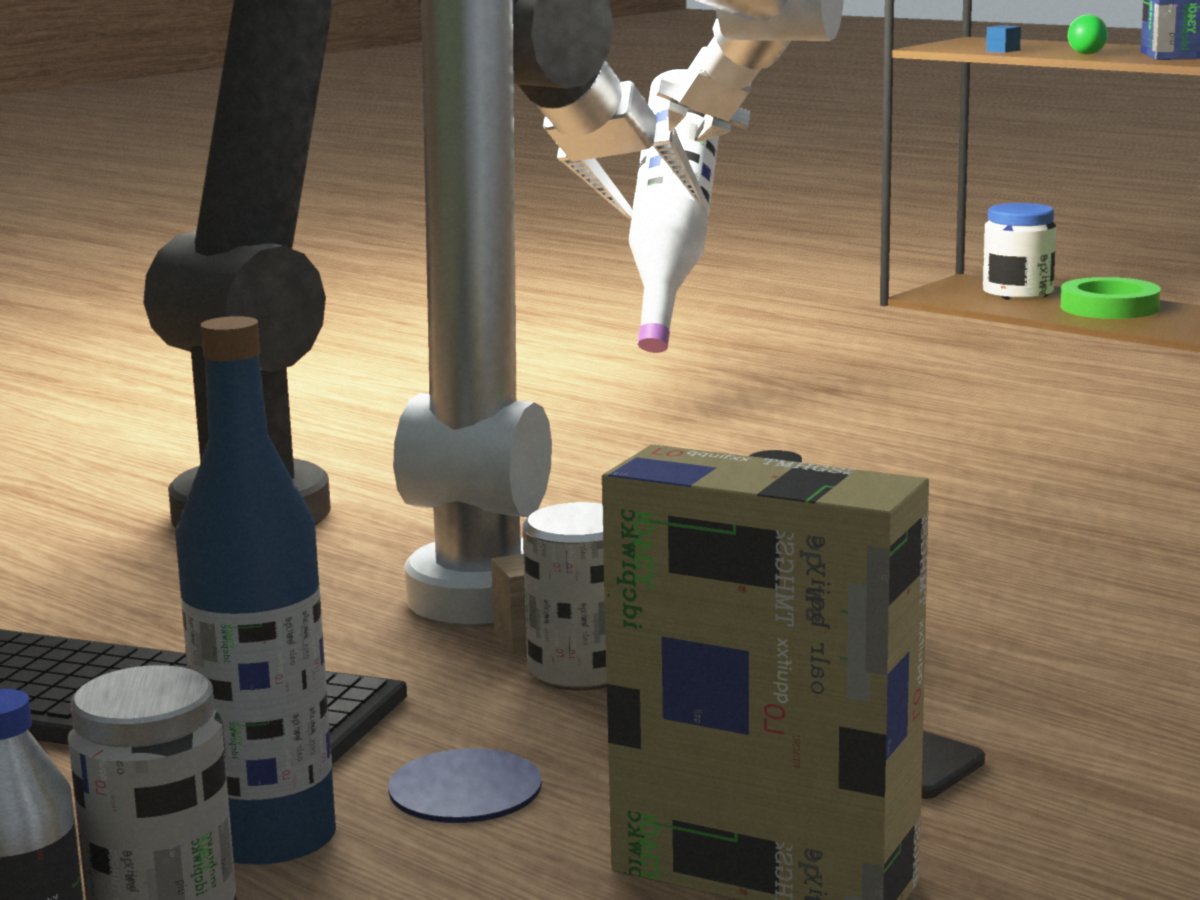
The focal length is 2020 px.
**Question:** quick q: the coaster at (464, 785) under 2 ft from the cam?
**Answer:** No

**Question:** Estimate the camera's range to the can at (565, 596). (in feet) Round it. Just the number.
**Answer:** 4

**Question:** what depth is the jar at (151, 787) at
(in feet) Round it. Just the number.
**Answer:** 3

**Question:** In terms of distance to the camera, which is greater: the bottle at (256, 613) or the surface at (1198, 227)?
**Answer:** surface at (1198, 227)

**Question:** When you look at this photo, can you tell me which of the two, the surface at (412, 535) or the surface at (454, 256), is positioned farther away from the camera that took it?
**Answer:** surface at (412, 535)

